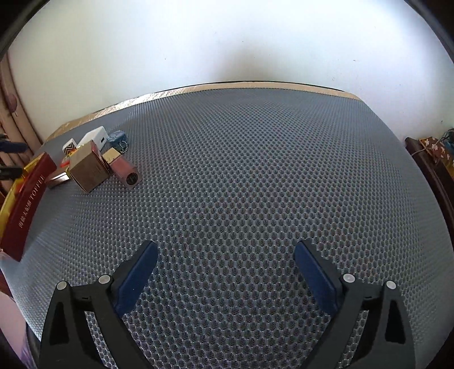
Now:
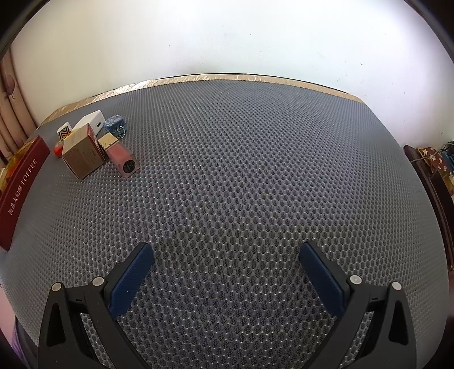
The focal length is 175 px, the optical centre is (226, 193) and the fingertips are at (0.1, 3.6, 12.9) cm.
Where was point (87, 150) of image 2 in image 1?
[92, 165]
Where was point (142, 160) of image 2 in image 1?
[144, 172]
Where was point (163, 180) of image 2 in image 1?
[164, 190]
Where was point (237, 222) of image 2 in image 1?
[233, 225]
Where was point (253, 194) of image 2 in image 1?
[248, 198]
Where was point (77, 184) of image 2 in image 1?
[84, 197]
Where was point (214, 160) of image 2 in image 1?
[211, 168]
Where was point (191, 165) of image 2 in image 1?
[189, 174]
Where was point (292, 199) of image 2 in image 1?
[286, 201]
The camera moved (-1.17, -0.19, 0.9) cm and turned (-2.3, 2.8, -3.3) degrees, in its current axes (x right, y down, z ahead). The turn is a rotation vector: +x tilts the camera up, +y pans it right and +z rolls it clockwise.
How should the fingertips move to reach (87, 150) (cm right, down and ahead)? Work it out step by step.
Same point in image 1: (92, 165)
Lens distortion: too large to triangulate
Estimated depth ≈ 14.7 cm
Right of the camera ≈ -15.8 cm
Down from the camera ≈ -4.9 cm
From the fingertips = (right, down, depth) - fingertips = (-15.8, -4.9, 14.7) - (0.1, 3.6, 12.9) = (-15.9, -8.5, 1.8) cm
Is that point where the fingertips would close? no
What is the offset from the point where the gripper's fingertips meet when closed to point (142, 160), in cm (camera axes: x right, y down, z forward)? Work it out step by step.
Same point in image 1: (144, 172)
Lens distortion: small
Without the rotation = (144, 172) rotated by (2.3, -2.8, 3.3) degrees = (134, 159)
Disparity in x = 134 - 142 = -8 px, too small to triangulate
Estimated depth ≈ 17.8 cm
Right of the camera ≈ -9.6 cm
Down from the camera ≈ -3.8 cm
From the fingertips = (right, down, depth) - fingertips = (-9.6, -3.8, 17.8) - (0.1, 3.6, 12.9) = (-9.7, -7.4, 4.9) cm
Is that point where the fingertips would close? no
